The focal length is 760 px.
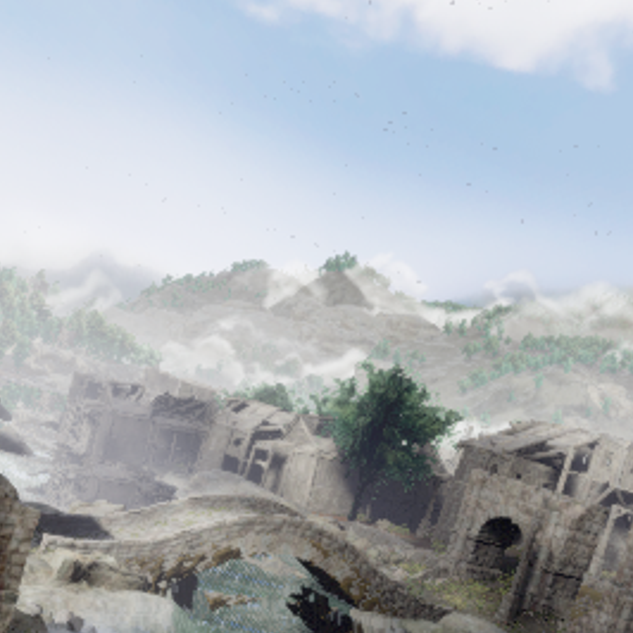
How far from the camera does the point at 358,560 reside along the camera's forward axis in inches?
1288

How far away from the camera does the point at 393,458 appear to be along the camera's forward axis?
59.7m

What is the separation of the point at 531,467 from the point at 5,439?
42.9 m

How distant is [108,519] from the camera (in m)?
30.8

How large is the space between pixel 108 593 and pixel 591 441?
3639 centimetres

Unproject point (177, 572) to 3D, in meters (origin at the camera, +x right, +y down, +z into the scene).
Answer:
(-5.49, 10.17, 28.38)

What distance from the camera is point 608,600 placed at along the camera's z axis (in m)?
31.5

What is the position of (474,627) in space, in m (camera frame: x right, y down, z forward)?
(7.47, 14.70, 33.85)

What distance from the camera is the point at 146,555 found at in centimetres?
2780

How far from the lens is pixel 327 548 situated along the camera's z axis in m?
31.9

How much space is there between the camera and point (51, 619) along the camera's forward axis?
67.0 ft

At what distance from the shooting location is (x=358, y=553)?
1287 inches

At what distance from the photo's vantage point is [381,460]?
60073mm

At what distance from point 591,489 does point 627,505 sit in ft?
8.57

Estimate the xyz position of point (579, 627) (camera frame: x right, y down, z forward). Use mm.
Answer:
(11719, 13912, 32197)

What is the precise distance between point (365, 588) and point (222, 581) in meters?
8.35
